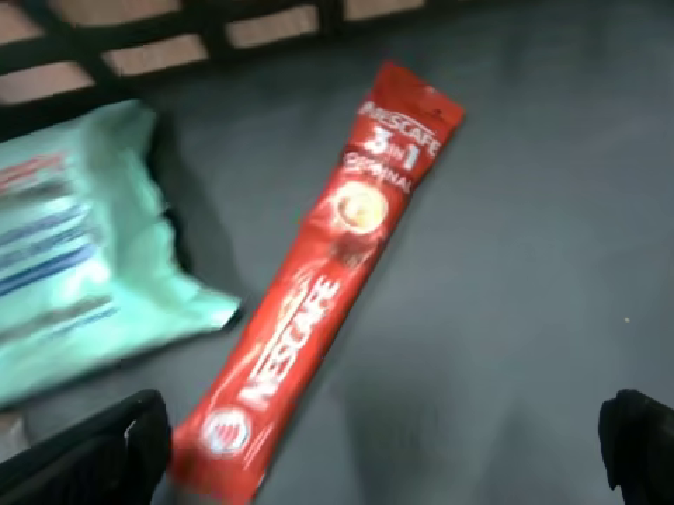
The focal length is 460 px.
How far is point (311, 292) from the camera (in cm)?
15.1
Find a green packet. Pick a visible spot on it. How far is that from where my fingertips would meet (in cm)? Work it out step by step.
Where the fingertips would meet: pixel (386, 414), depth ~ 9.5 cm
Green packet: pixel (70, 295), depth ~ 13.2 cm
Ahead = object depth - fingertip depth = 13.2 - 9.5 = 3.7 cm
Right of the fingertips ~ -9.2 cm
Down from the fingertips ~ -2.2 cm
Straight-line distance = sqrt(ahead**2 + right**2 + down**2) = sqrt(3.7**2 + (-9.2)**2 + (-2.2)**2) = 10.2 cm
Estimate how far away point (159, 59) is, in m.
0.140
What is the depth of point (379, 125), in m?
0.155
